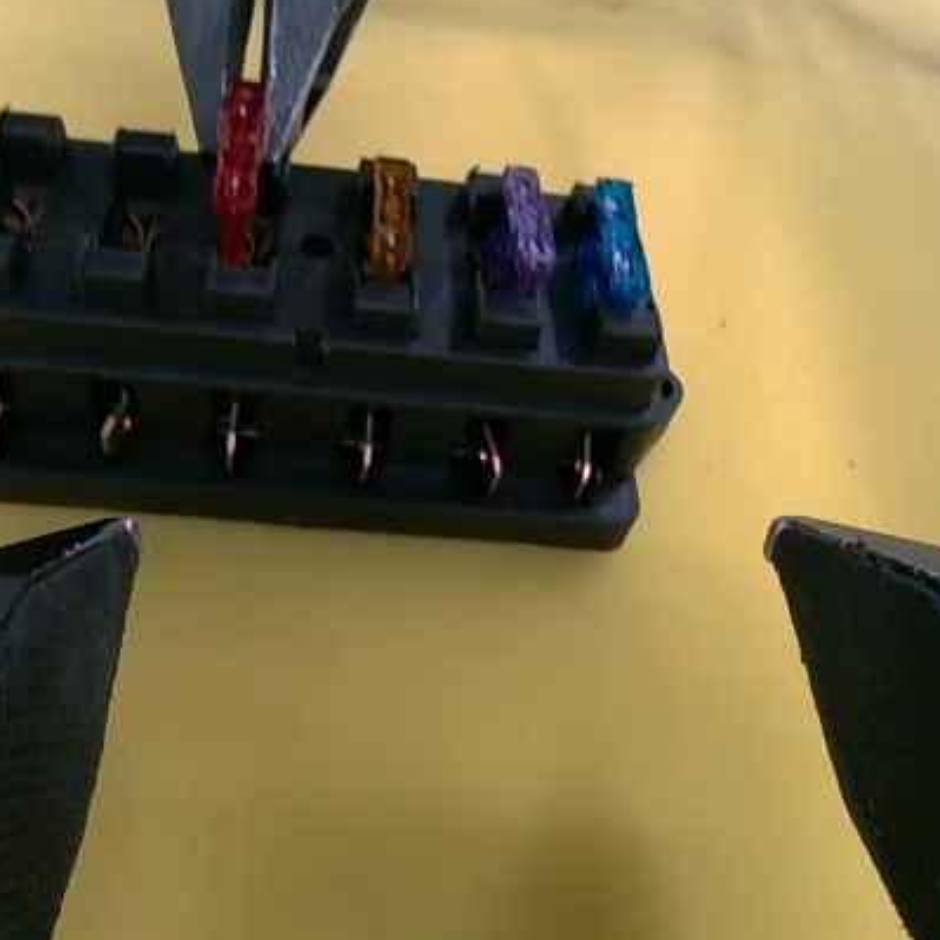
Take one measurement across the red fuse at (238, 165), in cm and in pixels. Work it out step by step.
Physical span: about 2.1 cm
Edges: (228, 265), (247, 84)
Span in the image = sqrt((247 - 228)^2 + (265 - 84)^2) = 182 px
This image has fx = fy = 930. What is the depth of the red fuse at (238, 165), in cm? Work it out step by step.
Distance from the camera = focal length * physical span / span in the image = 930 * 2.1 / 182 = 10.7 cm
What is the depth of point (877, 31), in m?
0.232
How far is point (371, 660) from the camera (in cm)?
11.5
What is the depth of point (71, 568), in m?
0.083
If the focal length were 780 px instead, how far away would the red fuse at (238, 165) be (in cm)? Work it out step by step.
Distance from the camera = focal length * physical span / span in the image = 780 * 2.1 / 182 = 9.0 cm
